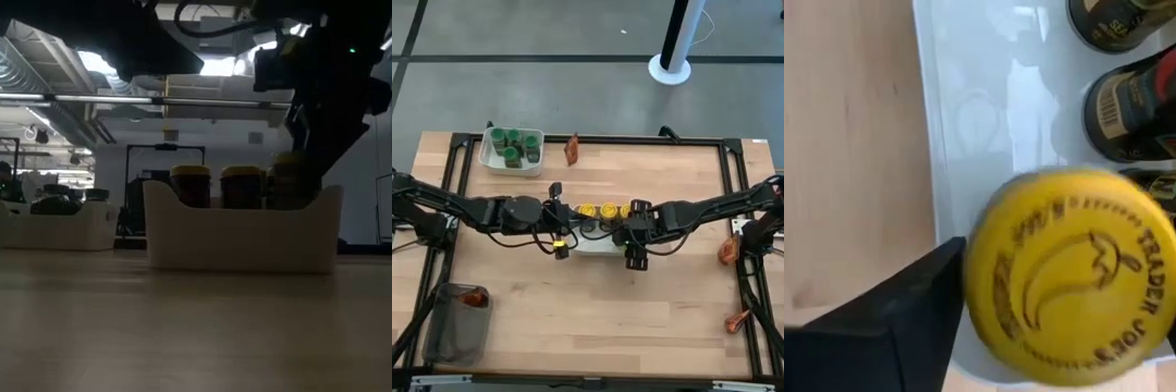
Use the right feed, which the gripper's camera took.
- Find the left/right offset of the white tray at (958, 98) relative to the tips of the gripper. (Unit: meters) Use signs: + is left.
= +0.042
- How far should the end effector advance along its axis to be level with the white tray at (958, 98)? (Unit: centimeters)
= 8.7
